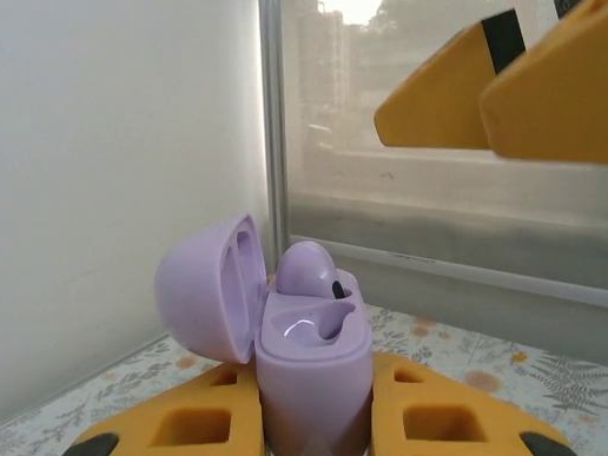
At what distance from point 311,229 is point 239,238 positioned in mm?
925

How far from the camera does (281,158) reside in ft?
3.09

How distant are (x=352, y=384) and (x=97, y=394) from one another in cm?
64.3

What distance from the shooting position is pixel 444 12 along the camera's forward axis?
74.0cm

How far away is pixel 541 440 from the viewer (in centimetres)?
6.3

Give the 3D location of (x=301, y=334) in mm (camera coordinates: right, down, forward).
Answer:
(-1, 20, 89)

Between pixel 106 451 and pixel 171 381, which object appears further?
pixel 171 381

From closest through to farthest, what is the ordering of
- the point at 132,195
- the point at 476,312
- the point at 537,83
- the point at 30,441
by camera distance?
the point at 537,83 → the point at 30,441 → the point at 132,195 → the point at 476,312

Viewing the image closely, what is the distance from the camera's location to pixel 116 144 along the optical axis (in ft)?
2.26

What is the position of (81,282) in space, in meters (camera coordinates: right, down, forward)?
(-0.325, 0.079, 0.682)

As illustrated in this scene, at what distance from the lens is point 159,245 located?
78.1 centimetres

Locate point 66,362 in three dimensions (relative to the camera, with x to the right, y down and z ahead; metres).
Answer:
(-0.345, 0.195, 0.682)

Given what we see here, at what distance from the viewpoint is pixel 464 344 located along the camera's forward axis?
704 millimetres

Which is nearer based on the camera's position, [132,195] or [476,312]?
[132,195]

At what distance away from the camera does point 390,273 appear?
36.80 inches

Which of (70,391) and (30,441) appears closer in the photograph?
(30,441)

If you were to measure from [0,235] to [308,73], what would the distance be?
1.976ft

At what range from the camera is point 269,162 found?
94.4 cm

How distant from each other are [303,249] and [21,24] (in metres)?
0.63

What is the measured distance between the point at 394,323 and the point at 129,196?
0.47m

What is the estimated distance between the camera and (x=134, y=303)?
30.05 inches

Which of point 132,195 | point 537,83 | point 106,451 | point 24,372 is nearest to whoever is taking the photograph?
point 106,451

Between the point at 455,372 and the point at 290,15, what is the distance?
2.327 feet
